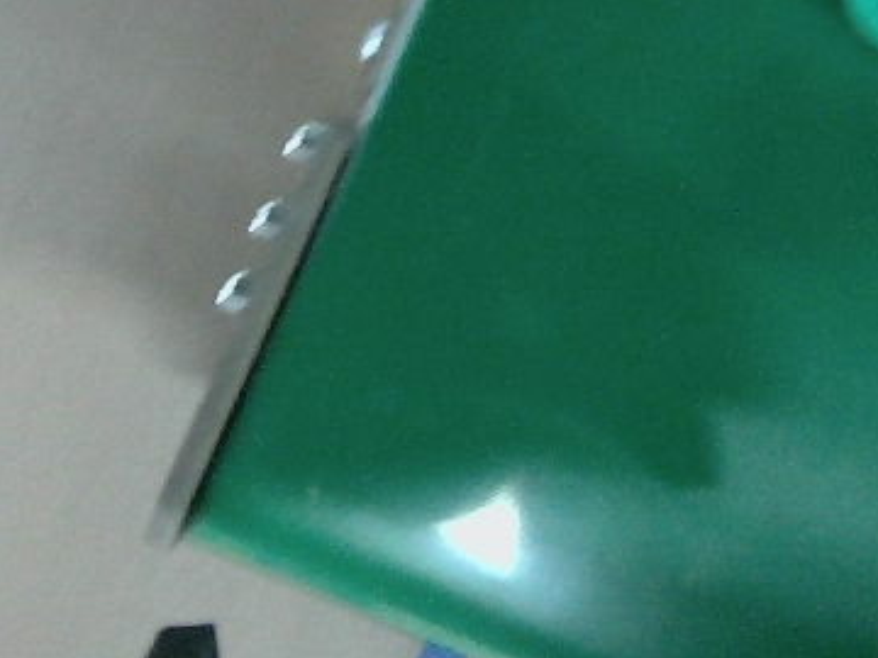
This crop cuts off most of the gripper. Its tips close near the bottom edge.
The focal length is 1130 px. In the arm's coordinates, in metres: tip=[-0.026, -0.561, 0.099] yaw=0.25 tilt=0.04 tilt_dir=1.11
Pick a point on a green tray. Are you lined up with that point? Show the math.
Green tray: pixel (713, 347)
Spot straight below the gripper: (542, 567)
Error right in the picture: about 0.029 m
Error up in the picture: about 0.037 m
Picture right, in the arm's axes = (cos(yaw), sin(yaw)) = (cos(0.25), sin(0.25)) = (0.969, 0.247)
Picture up, in the arm's axes = (-sin(yaw), cos(yaw)) = (-0.247, 0.969)
Move = error right * picture right + error up * picture up = 0.029 * (0.969, 0.247) + 0.037 * (-0.247, 0.969) = (0.019, 0.043) m
New position = tip + move = (-0.026, -0.561) + (0.019, 0.043) = (-0.007, -0.518) m
Length of the move = sqrt(0.019^2 + 0.043^2) = 0.047 m
Lined up (within 0.02 m)? 0.047 >= 0.02, so no
